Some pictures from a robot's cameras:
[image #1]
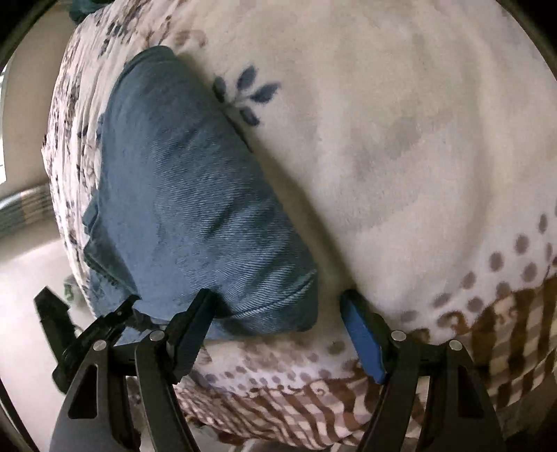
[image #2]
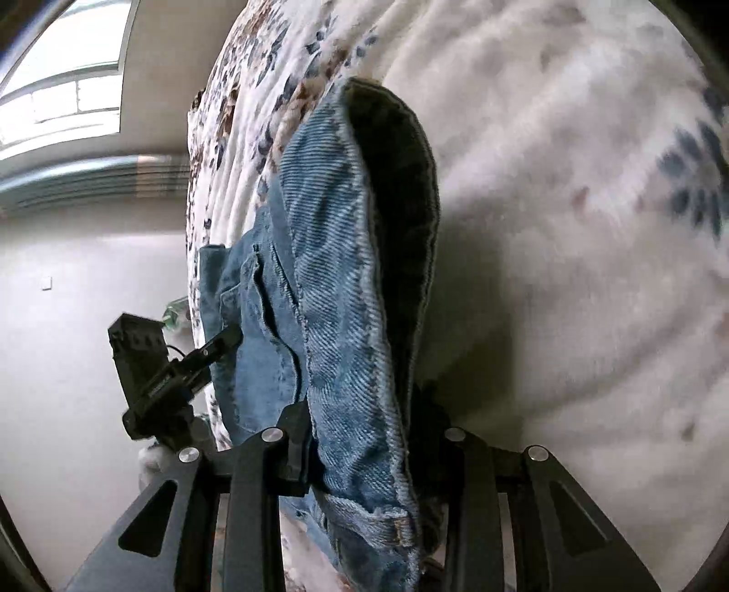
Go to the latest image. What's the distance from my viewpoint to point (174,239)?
approx. 1581 millimetres
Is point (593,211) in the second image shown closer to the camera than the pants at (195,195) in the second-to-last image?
yes
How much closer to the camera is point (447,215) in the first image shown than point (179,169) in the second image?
1298 millimetres
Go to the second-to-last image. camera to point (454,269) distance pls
approx. 71 millimetres
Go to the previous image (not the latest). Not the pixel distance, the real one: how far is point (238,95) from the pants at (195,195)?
approx. 54 millimetres
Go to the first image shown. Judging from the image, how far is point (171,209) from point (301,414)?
approx. 193 millimetres
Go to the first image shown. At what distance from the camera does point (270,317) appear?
approx. 93 millimetres
